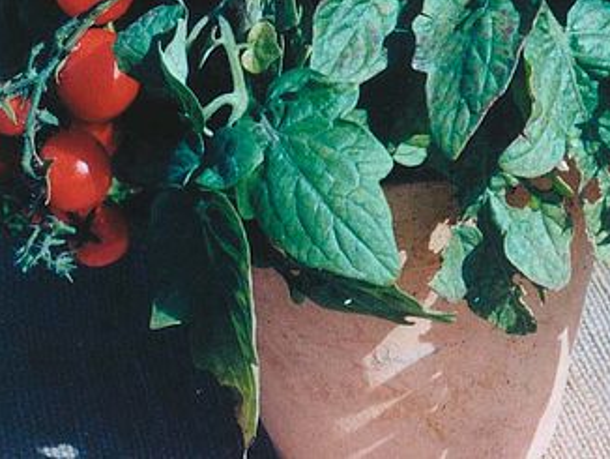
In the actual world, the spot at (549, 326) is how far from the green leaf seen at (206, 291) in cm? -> 13.9 cm
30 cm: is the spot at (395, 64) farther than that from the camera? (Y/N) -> Y
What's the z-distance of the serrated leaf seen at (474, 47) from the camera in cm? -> 60.4 cm
